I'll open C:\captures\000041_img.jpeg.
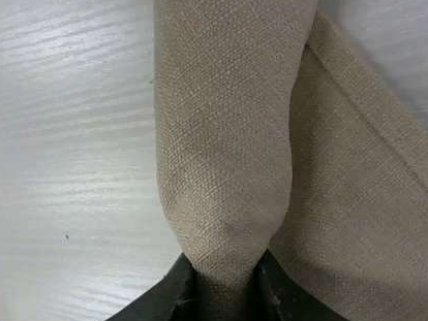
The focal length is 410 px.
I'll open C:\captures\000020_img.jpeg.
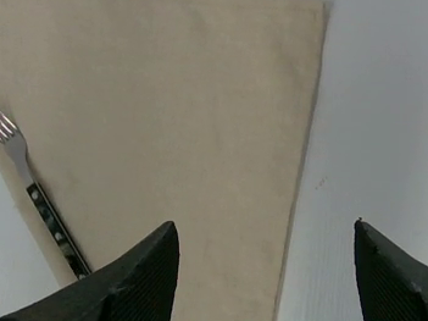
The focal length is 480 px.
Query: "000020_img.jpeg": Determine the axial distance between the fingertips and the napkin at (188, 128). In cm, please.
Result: 22
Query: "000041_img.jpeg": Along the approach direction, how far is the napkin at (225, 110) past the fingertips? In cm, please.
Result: 1
